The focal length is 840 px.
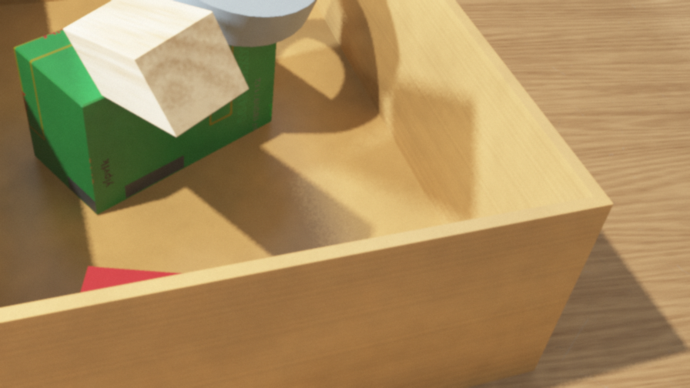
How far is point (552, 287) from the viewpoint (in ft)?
1.22

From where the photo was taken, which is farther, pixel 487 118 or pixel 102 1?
pixel 102 1

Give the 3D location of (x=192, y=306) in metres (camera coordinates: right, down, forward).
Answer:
(-0.054, 0.040, 0.295)

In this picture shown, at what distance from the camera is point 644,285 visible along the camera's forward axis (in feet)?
1.55

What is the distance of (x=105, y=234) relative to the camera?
452 mm

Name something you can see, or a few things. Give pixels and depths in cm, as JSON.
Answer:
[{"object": "block", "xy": [159, 60], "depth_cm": 33.3}]

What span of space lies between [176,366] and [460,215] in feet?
0.66

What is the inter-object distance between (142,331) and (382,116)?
288mm

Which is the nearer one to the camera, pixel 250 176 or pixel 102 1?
pixel 250 176

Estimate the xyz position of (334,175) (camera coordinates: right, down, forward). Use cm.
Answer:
(-0.6, -1.1, 50.6)

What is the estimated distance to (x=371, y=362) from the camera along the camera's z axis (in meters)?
0.36

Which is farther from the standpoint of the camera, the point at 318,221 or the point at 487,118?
the point at 318,221

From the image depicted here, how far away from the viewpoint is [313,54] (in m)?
0.59

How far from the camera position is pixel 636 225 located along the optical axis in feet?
1.67

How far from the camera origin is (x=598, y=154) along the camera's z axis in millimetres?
553

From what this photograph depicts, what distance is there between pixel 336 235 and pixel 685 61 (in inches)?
13.55

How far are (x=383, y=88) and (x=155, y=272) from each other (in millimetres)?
211

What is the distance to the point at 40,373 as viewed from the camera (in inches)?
11.51
